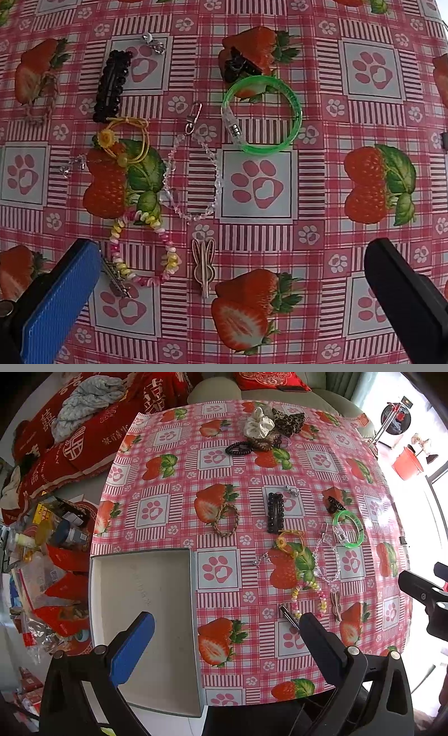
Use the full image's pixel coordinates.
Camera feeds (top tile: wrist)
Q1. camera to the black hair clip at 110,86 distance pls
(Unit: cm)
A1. 29.7 centimeters.

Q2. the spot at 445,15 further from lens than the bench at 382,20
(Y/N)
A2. Y

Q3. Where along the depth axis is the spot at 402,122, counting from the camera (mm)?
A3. Depth: 291 millimeters.

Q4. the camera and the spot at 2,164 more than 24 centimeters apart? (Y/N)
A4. Y

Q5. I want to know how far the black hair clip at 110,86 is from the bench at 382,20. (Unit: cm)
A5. Around 32.1 centimeters, point to point.

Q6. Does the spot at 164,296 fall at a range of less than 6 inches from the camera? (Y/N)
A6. N

